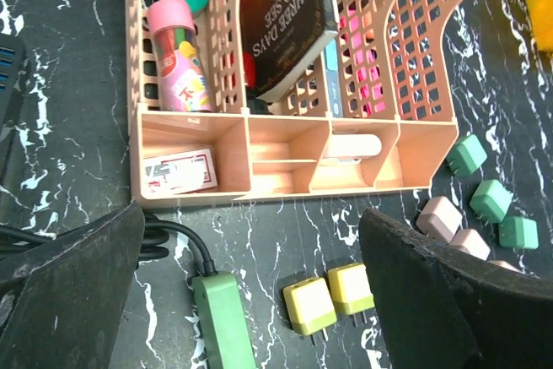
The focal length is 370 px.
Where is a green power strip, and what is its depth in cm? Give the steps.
Pixel: (217, 296)
Endpoints: (201, 327), (245, 317)
Size in the image = √((245 - 201)² + (327 - 317)²) = 45 px
True size ≈ 3.9 cm
Distance from the camera = focal length × true size / size in the image = 370 × 3.9 / 45 = 32.1 cm
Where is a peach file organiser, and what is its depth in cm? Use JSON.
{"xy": [271, 137], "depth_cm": 36.3}
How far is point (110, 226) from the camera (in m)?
0.118
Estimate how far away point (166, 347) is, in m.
0.319
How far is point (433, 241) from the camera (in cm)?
10.6
